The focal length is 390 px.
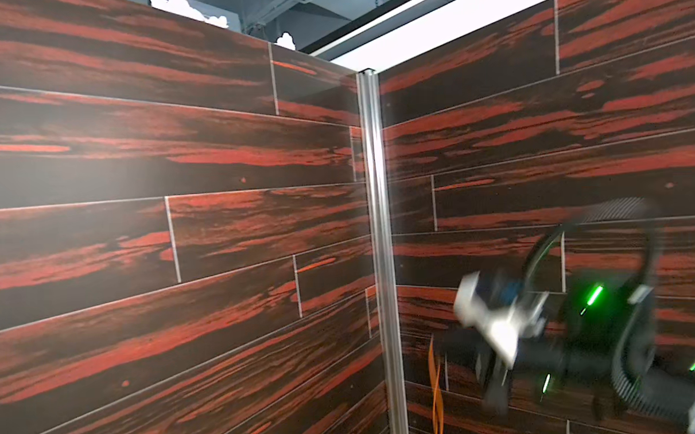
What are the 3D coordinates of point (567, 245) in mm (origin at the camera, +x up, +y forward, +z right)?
(-50, 698, 367)

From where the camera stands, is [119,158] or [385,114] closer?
[119,158]

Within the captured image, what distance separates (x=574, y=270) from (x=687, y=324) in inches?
6.21

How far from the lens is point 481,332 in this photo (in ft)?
1.49

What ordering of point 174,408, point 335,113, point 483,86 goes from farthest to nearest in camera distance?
point 335,113
point 483,86
point 174,408

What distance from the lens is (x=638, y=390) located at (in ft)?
1.26

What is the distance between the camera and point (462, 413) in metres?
0.83

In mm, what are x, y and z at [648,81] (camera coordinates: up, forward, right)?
(175, 631, 422)

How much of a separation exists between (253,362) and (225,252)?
0.17 metres

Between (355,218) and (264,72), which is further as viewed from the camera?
(355,218)

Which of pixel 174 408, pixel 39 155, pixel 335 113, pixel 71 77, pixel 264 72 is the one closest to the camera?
pixel 39 155

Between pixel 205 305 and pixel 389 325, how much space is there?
0.50 meters

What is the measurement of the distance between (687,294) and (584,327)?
323mm

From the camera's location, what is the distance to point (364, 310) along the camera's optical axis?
85.8 centimetres

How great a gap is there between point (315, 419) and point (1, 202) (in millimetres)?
588

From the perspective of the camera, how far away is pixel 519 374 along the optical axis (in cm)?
43.5

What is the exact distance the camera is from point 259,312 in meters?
0.61

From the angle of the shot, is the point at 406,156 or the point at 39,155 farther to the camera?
the point at 406,156

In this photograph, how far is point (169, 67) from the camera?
0.52 meters

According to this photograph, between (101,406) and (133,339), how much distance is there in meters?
0.08

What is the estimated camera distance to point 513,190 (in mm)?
743

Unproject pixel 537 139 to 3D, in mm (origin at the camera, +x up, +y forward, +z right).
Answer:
(117, 717, 315)

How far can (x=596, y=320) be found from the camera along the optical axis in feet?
1.33
